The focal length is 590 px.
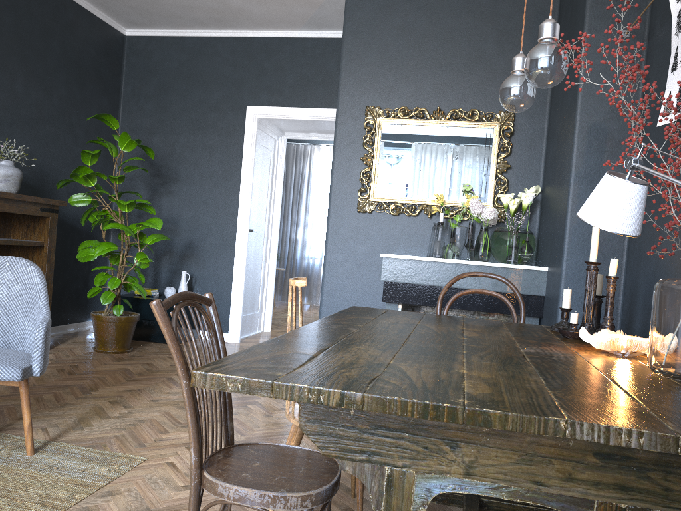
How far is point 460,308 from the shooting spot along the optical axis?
141 inches

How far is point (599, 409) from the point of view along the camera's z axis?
1.02 meters

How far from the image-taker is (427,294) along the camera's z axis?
363 centimetres

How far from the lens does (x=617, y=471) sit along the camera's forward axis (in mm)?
1074

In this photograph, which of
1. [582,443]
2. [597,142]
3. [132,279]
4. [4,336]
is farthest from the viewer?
[132,279]

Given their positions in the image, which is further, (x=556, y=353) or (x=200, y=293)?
(x=200, y=293)

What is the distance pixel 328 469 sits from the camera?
1515 millimetres

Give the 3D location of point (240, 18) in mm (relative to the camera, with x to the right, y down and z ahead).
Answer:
(-913, -2244, 5382)

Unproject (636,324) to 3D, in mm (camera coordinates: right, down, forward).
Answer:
(1342, 270, 2676)

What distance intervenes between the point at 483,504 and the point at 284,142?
16.4 ft

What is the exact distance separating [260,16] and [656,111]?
3.72m

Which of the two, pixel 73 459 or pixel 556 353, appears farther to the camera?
pixel 73 459

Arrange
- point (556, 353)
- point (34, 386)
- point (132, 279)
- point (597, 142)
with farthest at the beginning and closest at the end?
point (132, 279)
point (34, 386)
point (597, 142)
point (556, 353)

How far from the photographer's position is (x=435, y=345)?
1614mm

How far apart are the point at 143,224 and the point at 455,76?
272 cm

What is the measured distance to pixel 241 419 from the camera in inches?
127

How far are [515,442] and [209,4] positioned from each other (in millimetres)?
4980

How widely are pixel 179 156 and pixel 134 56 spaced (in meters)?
1.13

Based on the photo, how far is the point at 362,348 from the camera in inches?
57.6

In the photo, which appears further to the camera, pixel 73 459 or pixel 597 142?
pixel 597 142

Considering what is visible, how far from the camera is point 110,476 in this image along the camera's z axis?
2319 millimetres

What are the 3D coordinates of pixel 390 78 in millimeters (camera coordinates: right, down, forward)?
(363, -1349, 4261)

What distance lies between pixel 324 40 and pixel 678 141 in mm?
4664
